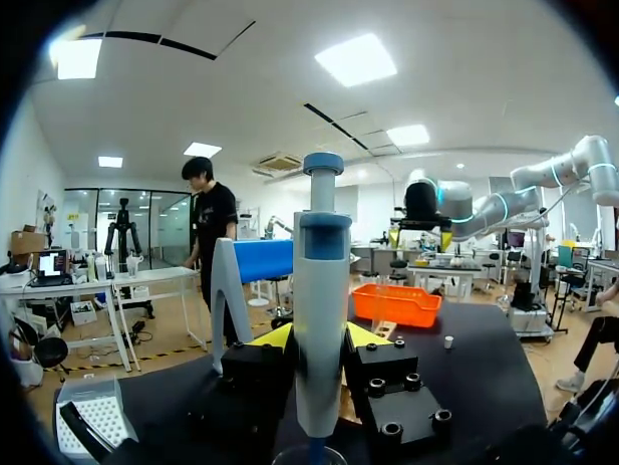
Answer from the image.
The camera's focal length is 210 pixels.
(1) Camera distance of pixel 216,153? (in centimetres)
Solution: about 360.7 centimetres
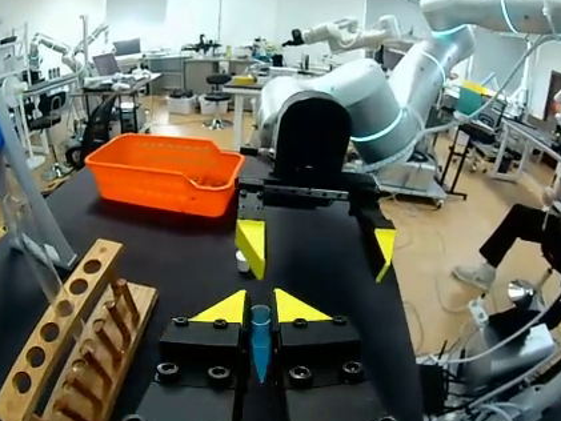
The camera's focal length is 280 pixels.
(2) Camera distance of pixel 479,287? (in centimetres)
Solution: about 136.0 centimetres
